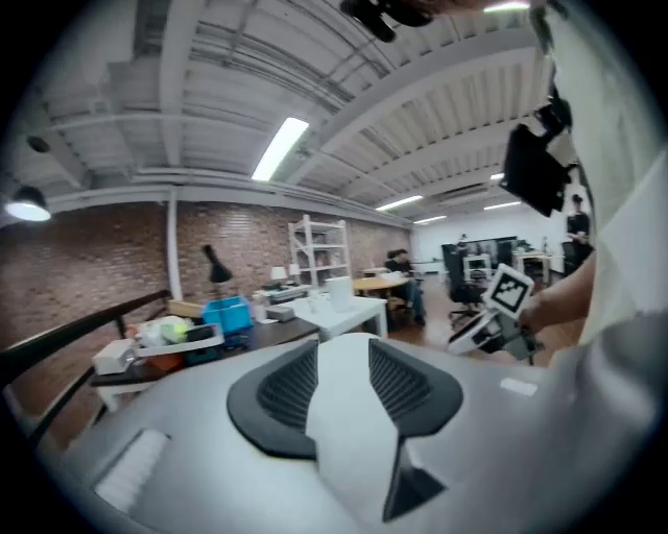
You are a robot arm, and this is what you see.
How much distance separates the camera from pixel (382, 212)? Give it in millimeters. 4840 millimeters from the camera.
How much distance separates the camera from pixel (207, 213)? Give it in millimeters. 2142 millimeters from the camera.
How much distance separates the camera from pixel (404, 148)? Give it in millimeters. 2392 millimeters from the camera.
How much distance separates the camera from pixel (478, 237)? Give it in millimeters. 4674 millimeters from the camera.
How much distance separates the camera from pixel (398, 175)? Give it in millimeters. 2851 millimeters from the camera.
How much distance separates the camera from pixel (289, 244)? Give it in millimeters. 3163 millimeters from the camera.
